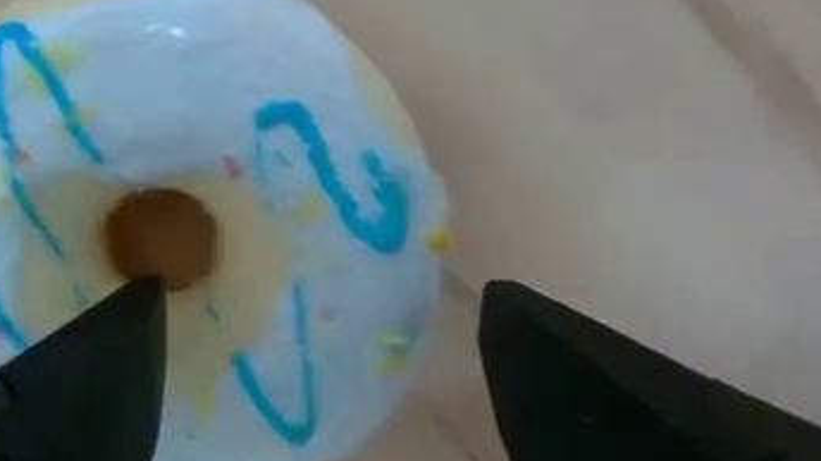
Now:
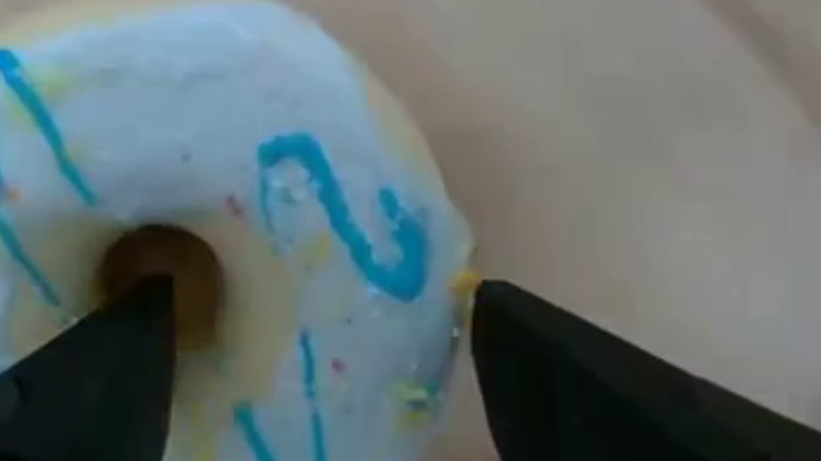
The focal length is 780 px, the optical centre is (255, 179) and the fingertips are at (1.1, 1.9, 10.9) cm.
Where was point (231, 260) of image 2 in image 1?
[228, 217]
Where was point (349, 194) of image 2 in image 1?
[336, 156]
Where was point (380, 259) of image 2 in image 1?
[365, 216]
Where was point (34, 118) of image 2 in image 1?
[47, 85]
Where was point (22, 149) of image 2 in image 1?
[35, 114]
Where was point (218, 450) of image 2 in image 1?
[216, 393]
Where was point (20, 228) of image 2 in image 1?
[32, 186]
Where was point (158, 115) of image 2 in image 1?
[163, 83]
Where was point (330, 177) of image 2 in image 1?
[319, 141]
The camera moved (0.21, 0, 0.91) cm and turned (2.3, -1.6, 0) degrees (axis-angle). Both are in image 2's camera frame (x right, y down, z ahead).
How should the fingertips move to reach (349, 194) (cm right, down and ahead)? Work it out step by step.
Match in image 1: (336, 156)
Lens distortion: small
Corrected for the turn = (336, 156) rotated by (-2.3, 1.6, 0) degrees = (358, 187)
Parallax in x = 358 - 349 = 9 px, too small to triangulate
Depth ≈ 9.5 cm
Right of the camera = (x - centre x) · depth / focal length = (349 - 255) · 9.5 / 780 = 1.1 cm
Down from the camera = (y - centre y) · depth / focal length = (194 - 179) · 9.5 / 780 = 0.2 cm
From the fingertips = (right, down, depth) - fingertips = (1.1, 0.2, 9.5) - (1.1, 1.9, 10.9) = (0.0, -1.7, -1.4) cm
Is that point where the fingertips would close? no
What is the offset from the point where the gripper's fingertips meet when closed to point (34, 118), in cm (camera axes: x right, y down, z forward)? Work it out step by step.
Match in image 1: (47, 85)
Lens distortion: small
Corrected for the turn = (47, 85) rotated by (-2.3, 1.6, 0) degrees = (71, 117)
Parallax in x = 71 - 34 = 37 px
Pixels from centre = 71 - 255 = -184 px
Depth = (focal length · move right - pixels from centre · move ahead) / parallax = (780 · 0.21 - (-184) · 0.91) / 37 = (163.8 - (-167.44)) / 37 = 331.24 / 37 = 9.0 cm
Right of the camera = (x - centre x) · depth / focal length = (34 - 255) · 9.0 / 780 = -2.5 cm
Down from the camera = (y - centre y) · depth / focal length = (118 - 179) · 9.0 / 780 = -0.7 cm
From the fingertips = (right, down, depth) - fingertips = (-2.5, -0.7, 9.0) - (1.1, 1.9, 10.9) = (-3.6, -2.6, -1.9) cm
Is that point where the fingertips would close? no
